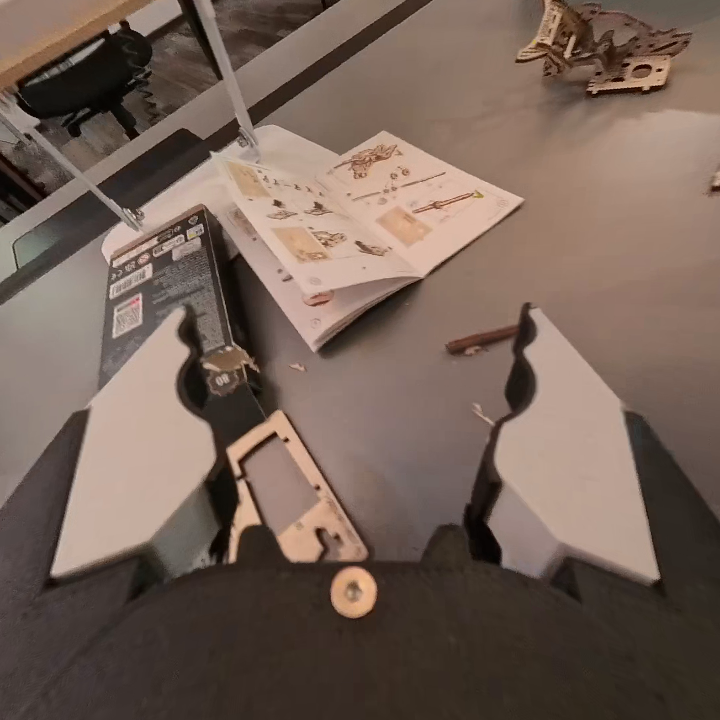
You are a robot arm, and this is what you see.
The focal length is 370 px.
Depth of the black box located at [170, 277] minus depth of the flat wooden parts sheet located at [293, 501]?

About 7.2 cm

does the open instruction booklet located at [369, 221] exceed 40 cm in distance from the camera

No

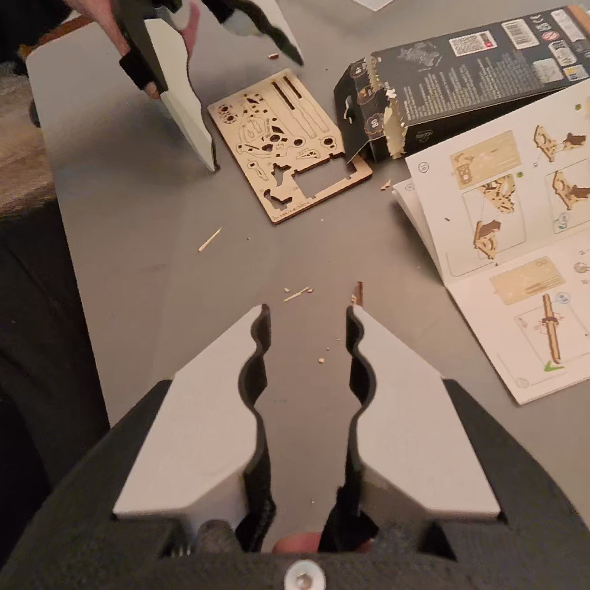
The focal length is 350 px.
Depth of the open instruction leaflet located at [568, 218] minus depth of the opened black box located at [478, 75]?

About -5.5 cm

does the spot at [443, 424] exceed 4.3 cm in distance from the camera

Yes

